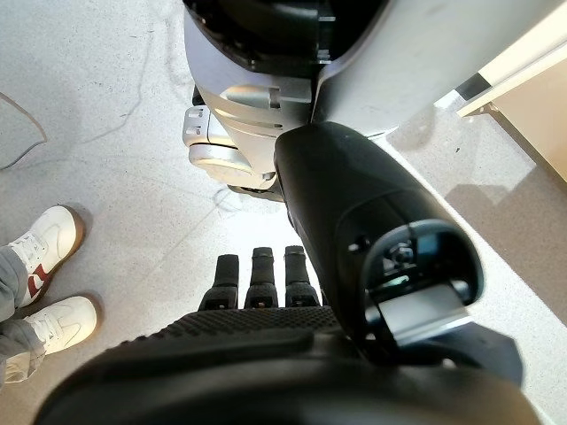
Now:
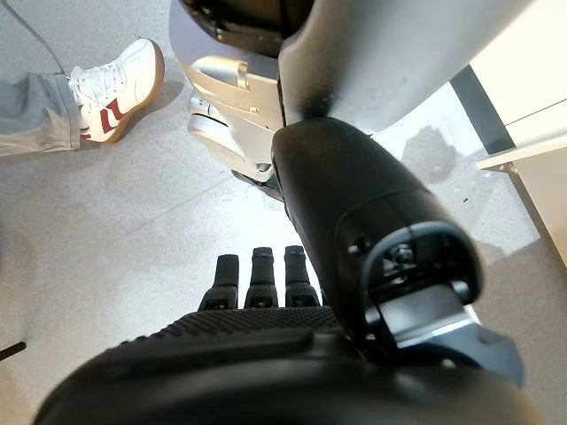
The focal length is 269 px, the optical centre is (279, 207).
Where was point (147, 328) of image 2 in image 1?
hidden
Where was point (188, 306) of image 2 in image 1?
hidden
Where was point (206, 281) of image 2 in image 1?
hidden
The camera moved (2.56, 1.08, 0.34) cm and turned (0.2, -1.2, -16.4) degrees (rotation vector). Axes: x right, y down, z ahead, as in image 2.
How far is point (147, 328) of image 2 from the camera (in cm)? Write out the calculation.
Match in image 1: hidden, so can't triangulate
Estimated depth ≈ 71.3 cm
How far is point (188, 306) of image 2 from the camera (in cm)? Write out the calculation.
Match in image 1: hidden, so can't triangulate
Estimated depth ≈ 71.5 cm
